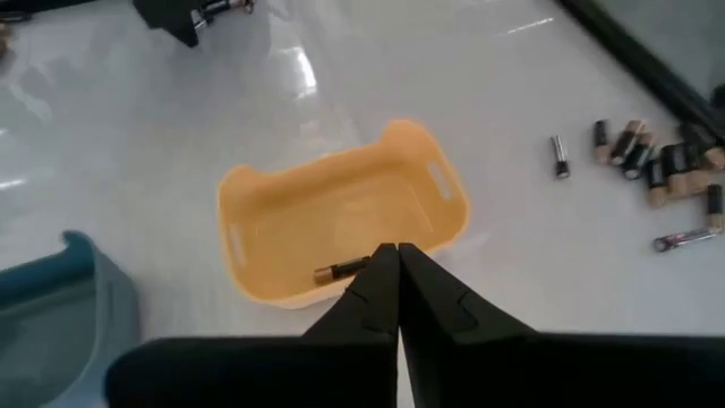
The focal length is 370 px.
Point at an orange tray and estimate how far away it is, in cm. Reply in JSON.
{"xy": [308, 217], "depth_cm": 29.5}
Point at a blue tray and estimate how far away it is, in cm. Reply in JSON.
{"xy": [69, 306], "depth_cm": 26.3}
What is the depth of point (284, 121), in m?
0.349
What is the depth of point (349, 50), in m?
0.396
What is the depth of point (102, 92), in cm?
37.4
